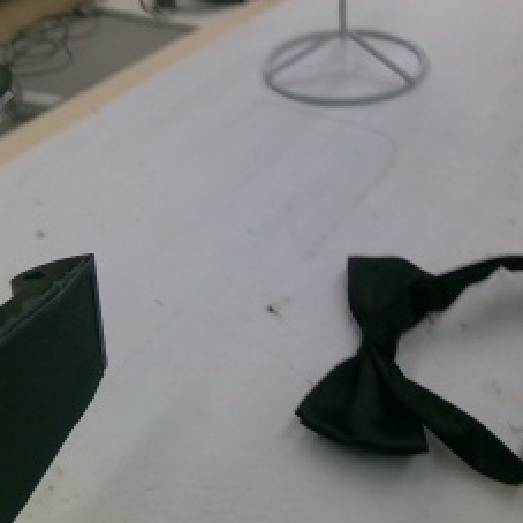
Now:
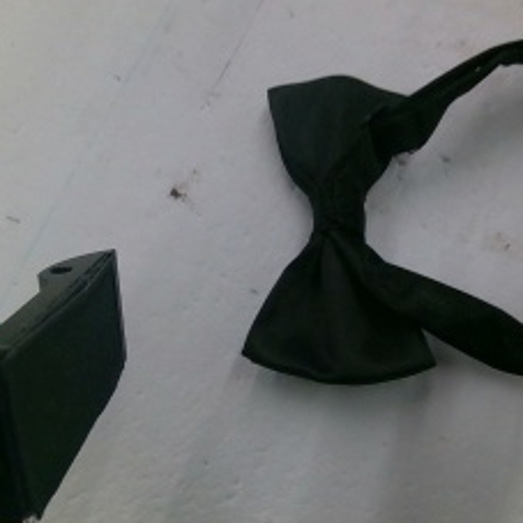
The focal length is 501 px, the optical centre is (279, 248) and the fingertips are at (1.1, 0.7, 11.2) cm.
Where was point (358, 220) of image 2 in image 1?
[392, 346]
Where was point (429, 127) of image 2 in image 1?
[450, 297]
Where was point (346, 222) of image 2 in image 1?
[383, 344]
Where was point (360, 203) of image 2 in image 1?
[395, 337]
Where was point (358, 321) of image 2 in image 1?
[378, 408]
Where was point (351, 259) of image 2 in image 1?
[382, 369]
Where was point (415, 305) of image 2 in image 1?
[423, 409]
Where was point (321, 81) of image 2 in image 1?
[385, 259]
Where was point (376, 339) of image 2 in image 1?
[390, 422]
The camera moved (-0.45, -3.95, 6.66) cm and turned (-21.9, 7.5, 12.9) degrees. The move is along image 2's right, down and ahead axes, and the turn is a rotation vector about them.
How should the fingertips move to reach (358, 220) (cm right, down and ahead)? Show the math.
Same point in image 1: (392, 346)
Lens distortion: small
Without the rotation = (392, 346) rotated by (21.9, -7.5, -12.9) degrees = (322, 133)
Disparity in y = 133 - 220 = -87 px
Pixels from centre = 133 - 248 = -115 px
Depth = (focal length * move down - pixels from centre * move ahead) / disparity = (501 * (-3.95) - (-115) * 6.66) / (-87) = (-1978.95 - (-765.9)) / (-87) = -1213.05 / (-87) = 13.9 cm
Right of the camera = (x - centre x) * depth / focal length = (358 - 279) * 13.9 / 501 = 2.2 cm
Down from the camera = (y - centre y) * depth / focal length = (220 - 248) * 13.9 / 501 = -0.8 cm
Offset = (right, down, depth) - fingertips = (2.2, -0.8, 13.9) - (1.1, 0.7, 11.2) = (1.1, -1.5, 2.7) cm
Would closing now pinch that exact spot? no
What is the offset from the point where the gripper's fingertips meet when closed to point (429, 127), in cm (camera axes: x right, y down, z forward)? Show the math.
Same point in image 1: (450, 297)
Lens distortion: small
Without the rotation = (450, 297) rotated by (21.9, -7.5, -12.9) degrees = (371, 71)
Disparity in x = 371 - 429 = -58 px
Pixels from centre = 371 - 279 = 92 px
Depth = (focal length * move right - pixels from centre * move ahead) / disparity = (501 * (-0.45) - 92 * 6.66) / (-58) = (-225.45 - 612.72) / (-58) = -838.17 / (-58) = 14.5 cm
Right of the camera = (x - centre x) * depth / focal length = (429 - 279) * 14.5 / 501 = 4.3 cm
Down from the camera = (y - centre y) * depth / focal length = (127 - 248) * 14.5 / 501 = -3.5 cm
Offset = (right, down, depth) - fingertips = (4.3, -3.5, 14.5) - (1.1, 0.7, 11.2) = (3.2, -4.2, 3.3) cm
Would closing now pinch that exact spot? no
